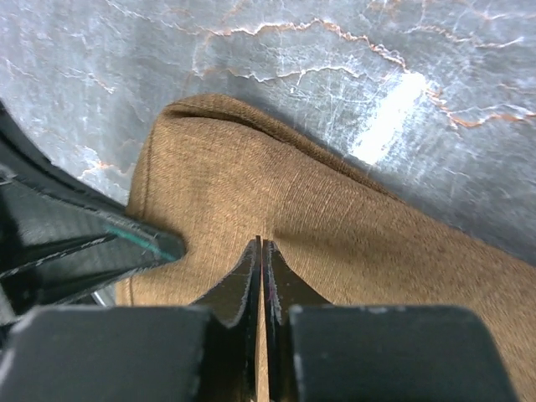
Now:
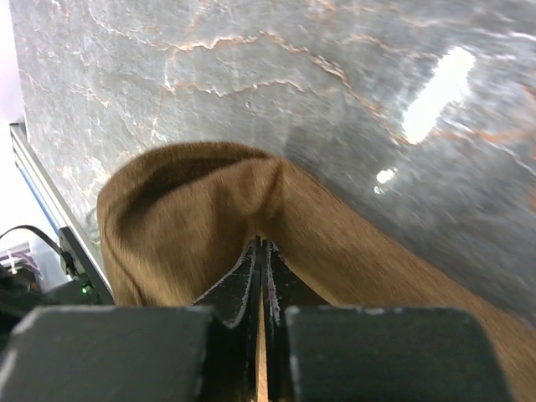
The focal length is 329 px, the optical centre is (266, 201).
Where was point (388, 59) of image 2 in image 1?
[453, 48]
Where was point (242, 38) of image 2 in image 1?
[292, 25]
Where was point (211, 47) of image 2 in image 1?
[254, 32]
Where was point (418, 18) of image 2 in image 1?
[487, 11]
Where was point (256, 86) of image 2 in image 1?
[304, 72]
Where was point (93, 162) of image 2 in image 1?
[85, 152]
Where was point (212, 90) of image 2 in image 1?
[250, 76]
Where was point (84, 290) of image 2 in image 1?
hidden
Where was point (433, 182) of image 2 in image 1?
[489, 161]
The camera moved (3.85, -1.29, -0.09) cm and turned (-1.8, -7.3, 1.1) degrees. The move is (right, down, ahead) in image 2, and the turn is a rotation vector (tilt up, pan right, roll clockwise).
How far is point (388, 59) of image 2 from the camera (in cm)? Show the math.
In image 1: (453, 48)
Lens distortion: small
With the camera's turn undone = (453, 48) rotated by (1.8, 7.3, -1.1) degrees = (513, 17)
Parallax in x = 513 - 388 = 125 px
Pixels from centre = 513 - 266 = 247 px
Depth = (focal length × move right - pixels from centre × move ahead) / parallax = (329 × 3.85 - 247 × (-0.09)) / 125 = (1266.65 - (-22.23)) / 125 = 1288.88 / 125 = 10.3 cm
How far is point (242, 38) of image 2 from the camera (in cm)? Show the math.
In image 1: (292, 25)
Lens distortion: small
With the camera's turn undone = (292, 25) rotated by (1.8, 7.3, -1.1) degrees = (332, 7)
Parallax in x = 332 - 242 = 90 px
Pixels from centre = 332 - 266 = 66 px
Depth = (focal length × move right - pixels from centre × move ahead) / parallax = (329 × 3.85 - 66 × (-0.09)) / 90 = (1266.65 - (-5.94)) / 90 = 1272.59 / 90 = 14.1 cm
